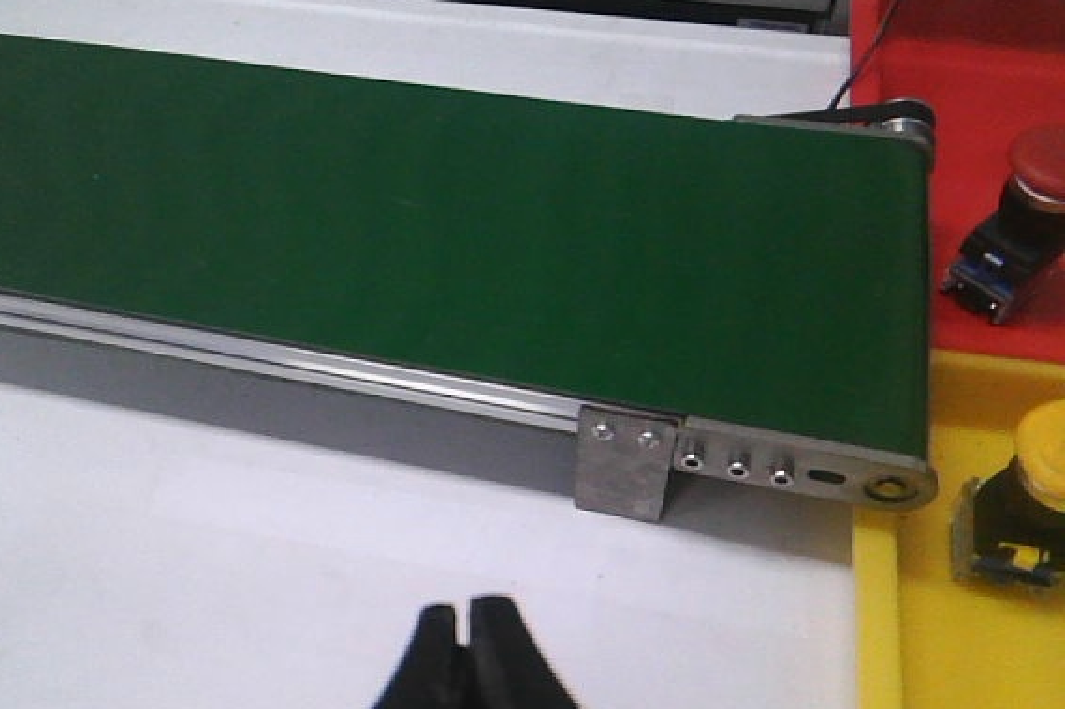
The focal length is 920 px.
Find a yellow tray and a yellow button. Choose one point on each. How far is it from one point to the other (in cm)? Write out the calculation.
Yellow tray: pixel (959, 659), depth ≈ 31.9 cm
Yellow button: pixel (1041, 429), depth ≈ 28.2 cm
Difference in the image plane ≈ 7.9 cm
Depth difference = 31.9 - 28.2 = 3.7 cm
Straight-line distance = sqrt(difference in the image plane^2 + depth difference^2) = sqrt(7.9^2 + 3.7^2) = 8.7 cm
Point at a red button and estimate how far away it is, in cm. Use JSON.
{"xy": [1037, 152], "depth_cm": 34.4}
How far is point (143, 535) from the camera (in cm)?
37.3
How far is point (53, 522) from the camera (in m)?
0.38
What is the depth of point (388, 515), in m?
0.37
